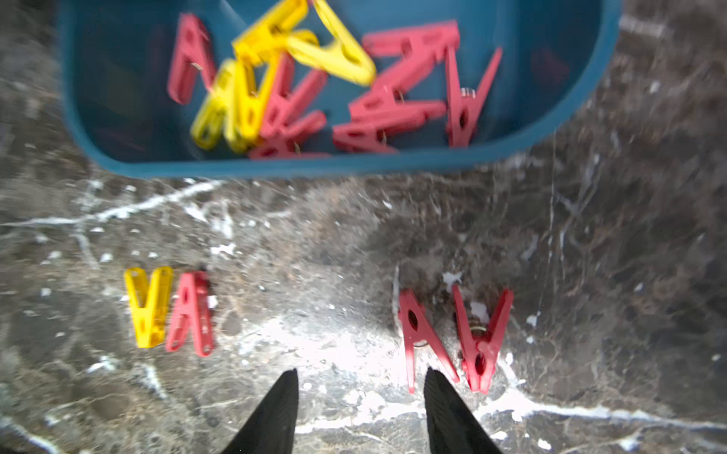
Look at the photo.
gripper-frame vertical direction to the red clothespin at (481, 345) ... Down.
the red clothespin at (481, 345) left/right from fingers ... 7cm to the right.
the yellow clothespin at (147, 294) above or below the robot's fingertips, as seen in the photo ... Above.
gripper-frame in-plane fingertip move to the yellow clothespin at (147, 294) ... 16cm to the left, 4cm down.
